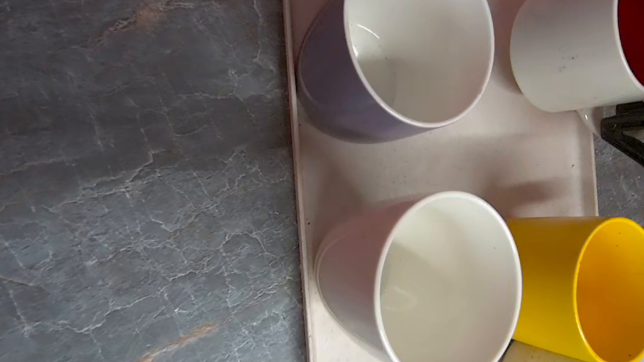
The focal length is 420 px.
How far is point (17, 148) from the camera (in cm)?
20.8
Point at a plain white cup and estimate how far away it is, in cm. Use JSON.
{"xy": [444, 243], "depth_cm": 23.6}
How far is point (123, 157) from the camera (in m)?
0.227
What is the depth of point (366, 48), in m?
0.283
